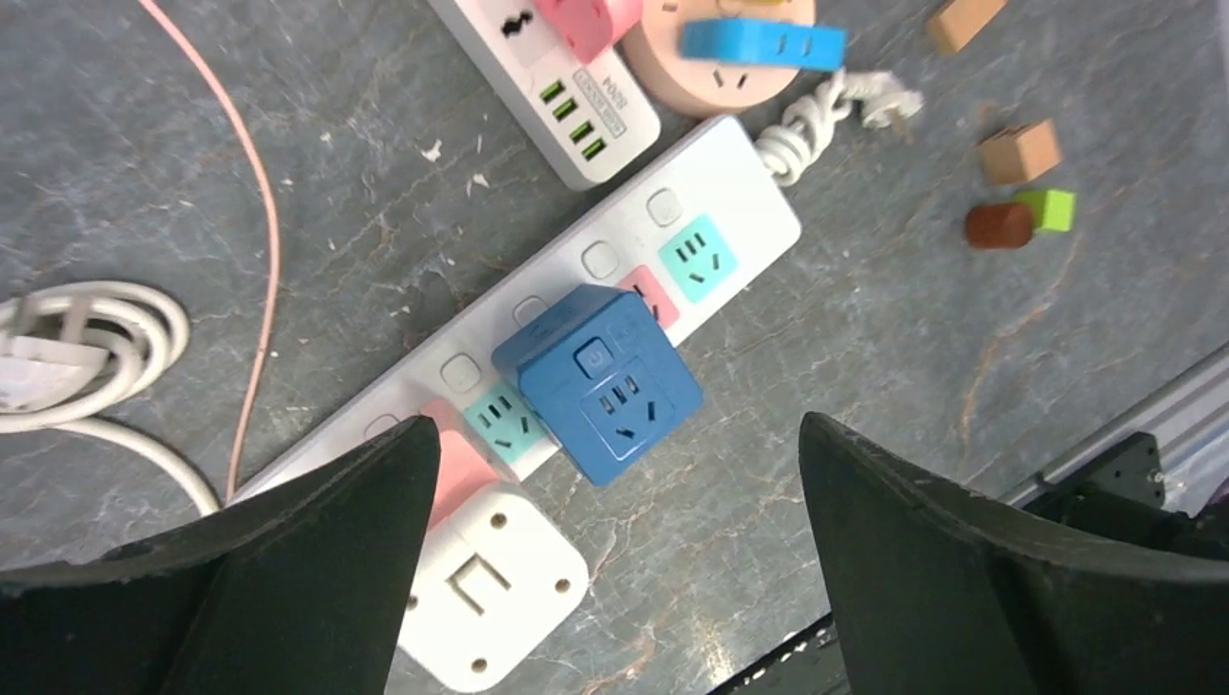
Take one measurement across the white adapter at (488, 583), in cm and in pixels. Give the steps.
True size ~ 6.4 cm
Edges: (414, 658), (549, 522)
Apparent size = sqrt((549 - 414)**2 + (658 - 522)**2) = 192 px
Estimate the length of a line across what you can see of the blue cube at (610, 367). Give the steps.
True size ~ 5.8 cm
Edges: (544, 422), (659, 328)
Apparent size = sqrt((659 - 544)**2 + (422 - 328)**2) = 149 px
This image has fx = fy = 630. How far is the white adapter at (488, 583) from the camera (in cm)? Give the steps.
Distance = focal length * true size / apparent size = 630 * 6.4 / 192 = 21.0 cm
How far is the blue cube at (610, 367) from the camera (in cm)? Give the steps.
Distance = focal length * true size / apparent size = 630 * 5.8 / 149 = 24.5 cm
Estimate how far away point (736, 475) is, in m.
0.376
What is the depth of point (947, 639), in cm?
8.2
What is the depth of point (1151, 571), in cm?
5.9
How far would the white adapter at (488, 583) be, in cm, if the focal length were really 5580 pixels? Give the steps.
Distance = focal length * true size / apparent size = 5580 * 6.4 / 192 = 186.0 cm
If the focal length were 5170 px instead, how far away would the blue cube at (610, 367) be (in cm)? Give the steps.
Distance = focal length * true size / apparent size = 5170 * 5.8 / 149 = 201.2 cm
